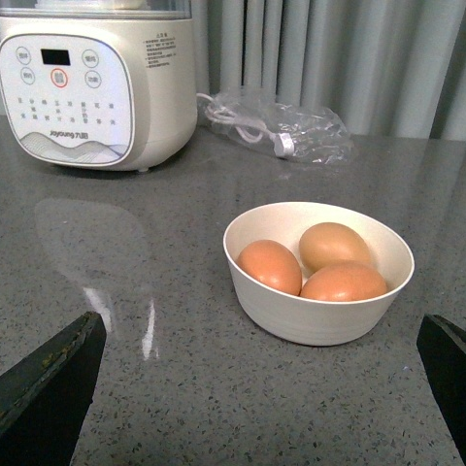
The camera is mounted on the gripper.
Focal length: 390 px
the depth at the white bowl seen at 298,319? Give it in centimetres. roughly 21 cm
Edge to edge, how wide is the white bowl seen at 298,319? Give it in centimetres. roughly 11 cm
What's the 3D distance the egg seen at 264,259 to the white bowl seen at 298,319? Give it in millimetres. roughly 46 mm
